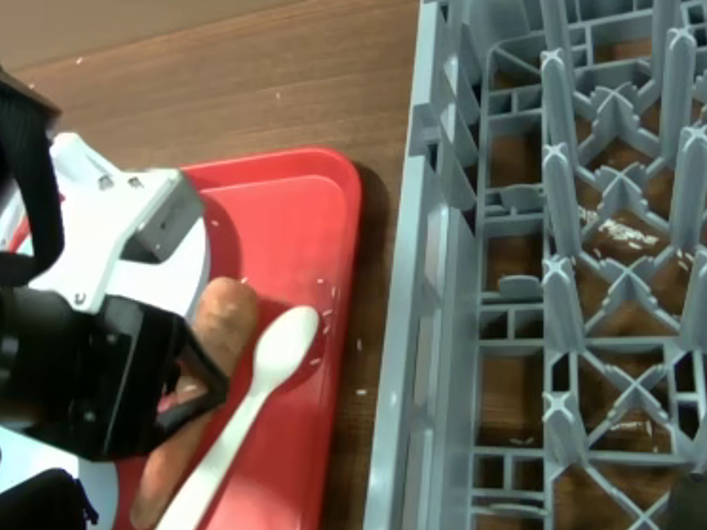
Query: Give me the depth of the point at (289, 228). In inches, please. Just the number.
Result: 15.9
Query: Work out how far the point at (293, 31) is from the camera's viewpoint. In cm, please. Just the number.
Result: 50.9
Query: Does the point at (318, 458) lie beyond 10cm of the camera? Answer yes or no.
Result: yes
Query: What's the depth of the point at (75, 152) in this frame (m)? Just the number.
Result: 0.294
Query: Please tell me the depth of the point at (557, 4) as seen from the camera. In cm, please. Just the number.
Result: 30.1
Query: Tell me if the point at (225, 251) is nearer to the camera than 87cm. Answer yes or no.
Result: yes
